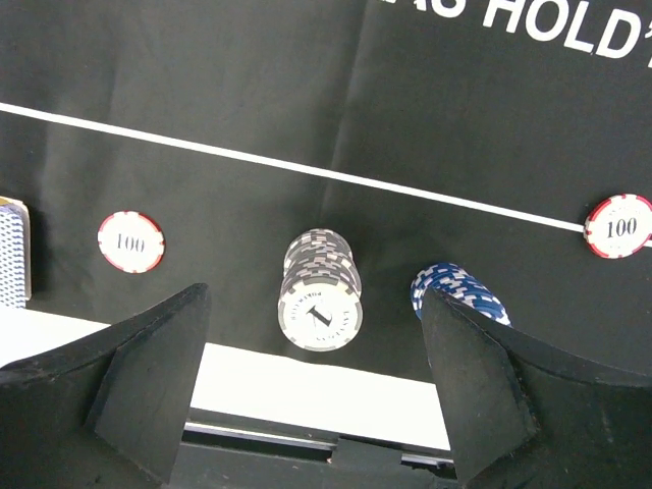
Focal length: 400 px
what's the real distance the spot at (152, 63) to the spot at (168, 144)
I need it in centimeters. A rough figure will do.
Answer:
4 centimeters
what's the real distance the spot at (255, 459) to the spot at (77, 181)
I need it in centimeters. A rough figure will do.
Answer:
24 centimeters
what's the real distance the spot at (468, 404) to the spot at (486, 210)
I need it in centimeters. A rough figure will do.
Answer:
16 centimeters
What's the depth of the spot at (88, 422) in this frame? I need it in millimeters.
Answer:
70 millimeters
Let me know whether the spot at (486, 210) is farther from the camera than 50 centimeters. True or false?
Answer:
False
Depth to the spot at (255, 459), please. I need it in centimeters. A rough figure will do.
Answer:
31 centimeters
